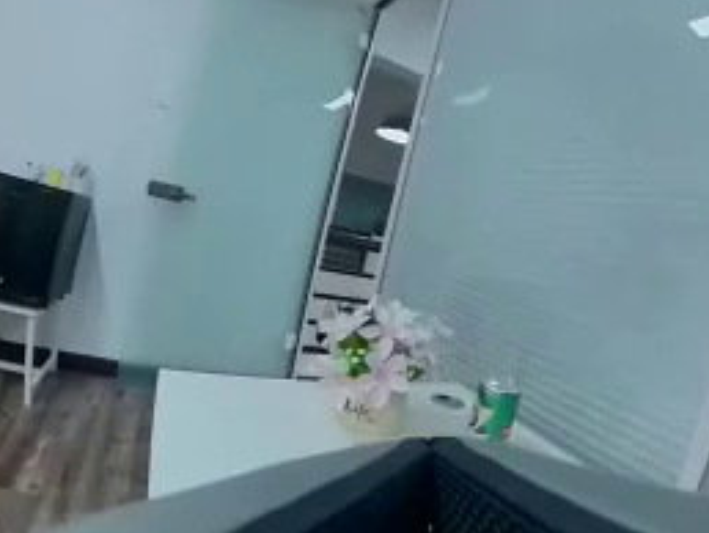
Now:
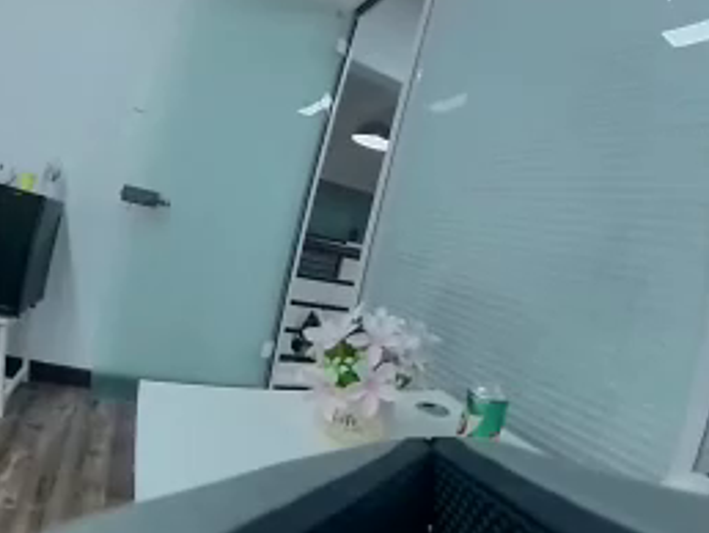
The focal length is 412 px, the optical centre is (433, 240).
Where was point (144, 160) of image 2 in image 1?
[169, 156]
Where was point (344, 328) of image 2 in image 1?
[357, 319]
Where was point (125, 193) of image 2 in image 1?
[151, 188]
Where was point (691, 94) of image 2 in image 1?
out of view
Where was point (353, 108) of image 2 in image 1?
[375, 102]
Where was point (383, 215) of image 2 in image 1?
[403, 208]
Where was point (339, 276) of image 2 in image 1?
[363, 269]
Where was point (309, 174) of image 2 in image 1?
[332, 168]
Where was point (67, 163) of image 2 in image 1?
[94, 160]
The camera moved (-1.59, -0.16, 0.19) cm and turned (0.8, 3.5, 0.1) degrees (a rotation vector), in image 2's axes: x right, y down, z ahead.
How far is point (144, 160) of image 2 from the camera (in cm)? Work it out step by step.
Same point in image 1: (169, 156)
Lens distortion: too large to triangulate
Depth by eye ≈ 179.8 cm
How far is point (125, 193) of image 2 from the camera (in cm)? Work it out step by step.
Same point in image 1: (151, 188)
Lens distortion: too large to triangulate
Depth by eye ≈ 169.0 cm
